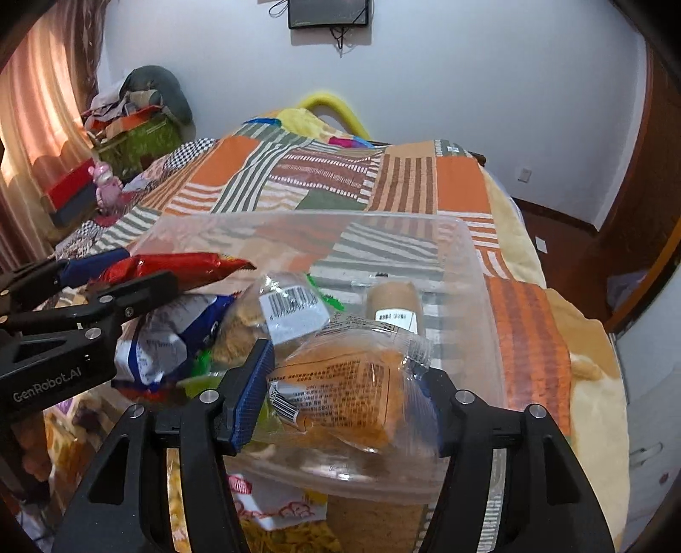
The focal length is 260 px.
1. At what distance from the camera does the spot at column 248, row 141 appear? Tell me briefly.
Looking through the camera, the spot at column 248, row 141 is about 57.3 cm away.
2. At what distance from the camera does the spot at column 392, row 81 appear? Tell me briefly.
Looking through the camera, the spot at column 392, row 81 is about 104.6 cm away.
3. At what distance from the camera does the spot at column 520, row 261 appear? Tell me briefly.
Looking through the camera, the spot at column 520, row 261 is about 32.5 cm away.
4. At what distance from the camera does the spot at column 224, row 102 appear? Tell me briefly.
Looking through the camera, the spot at column 224, row 102 is about 122.7 cm away.
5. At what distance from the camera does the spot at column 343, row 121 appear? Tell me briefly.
Looking through the camera, the spot at column 343, row 121 is about 125.7 cm away.
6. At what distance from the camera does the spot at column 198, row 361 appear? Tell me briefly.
Looking through the camera, the spot at column 198, row 361 is about 15.0 cm away.
